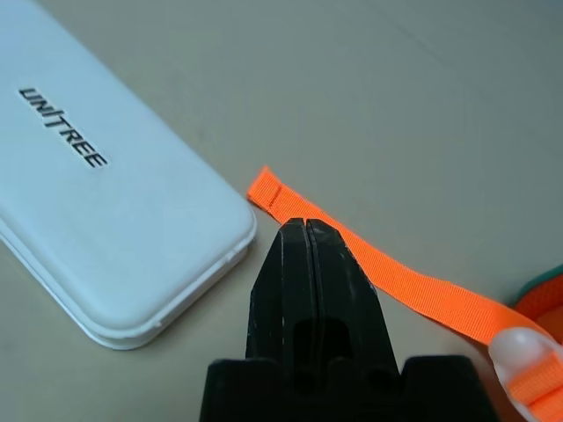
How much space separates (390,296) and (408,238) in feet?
0.161

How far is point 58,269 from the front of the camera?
0.135m

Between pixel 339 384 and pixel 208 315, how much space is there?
0.112 m

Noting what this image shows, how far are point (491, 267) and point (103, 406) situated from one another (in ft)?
0.801

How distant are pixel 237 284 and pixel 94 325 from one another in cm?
6.6

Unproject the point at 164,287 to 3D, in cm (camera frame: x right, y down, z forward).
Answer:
(-4.6, 3.3, 14.3)

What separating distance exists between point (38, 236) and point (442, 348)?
205 mm

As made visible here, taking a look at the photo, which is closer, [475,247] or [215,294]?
[215,294]

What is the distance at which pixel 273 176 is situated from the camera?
0.217 m

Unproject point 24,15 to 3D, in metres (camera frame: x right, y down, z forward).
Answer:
(-0.146, -0.112, 0.201)

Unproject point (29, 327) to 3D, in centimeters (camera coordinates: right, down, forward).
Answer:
(-9.7, 4.7, 13.6)

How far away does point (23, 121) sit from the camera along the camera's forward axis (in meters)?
0.161

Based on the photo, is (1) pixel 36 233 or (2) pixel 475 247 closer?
(1) pixel 36 233

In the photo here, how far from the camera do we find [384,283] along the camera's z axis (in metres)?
0.203

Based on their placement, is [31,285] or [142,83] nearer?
[31,285]

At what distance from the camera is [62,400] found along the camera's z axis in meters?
0.126

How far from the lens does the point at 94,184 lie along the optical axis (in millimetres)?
159

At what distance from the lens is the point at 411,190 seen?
0.257m

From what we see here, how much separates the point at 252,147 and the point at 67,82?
0.110 metres

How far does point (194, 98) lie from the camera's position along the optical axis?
0.784ft

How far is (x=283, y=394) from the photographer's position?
0.184ft
